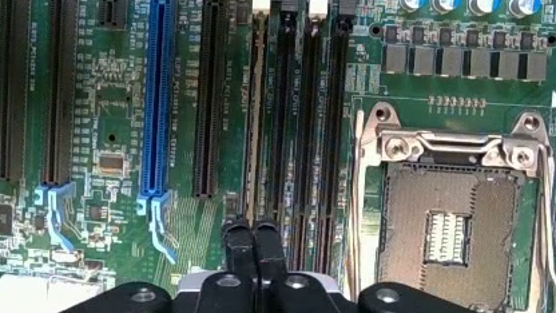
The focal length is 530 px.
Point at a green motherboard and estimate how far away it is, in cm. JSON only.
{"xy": [102, 99], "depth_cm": 21.6}
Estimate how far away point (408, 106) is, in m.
0.20
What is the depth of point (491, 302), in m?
0.20
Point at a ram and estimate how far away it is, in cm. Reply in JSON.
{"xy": [255, 113], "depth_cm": 20.6}
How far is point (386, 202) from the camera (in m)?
0.20
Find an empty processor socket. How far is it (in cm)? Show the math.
Position in the image: (451, 228)
Opposite edges: (384, 227), (510, 243)
Apparent size = √((510 - 384)² + (243 - 227)²) = 127 px
True size ≈ 4.9 cm
Distance = focal length · true size / apparent size = 530 · 4.9 / 127 = 20.4 cm
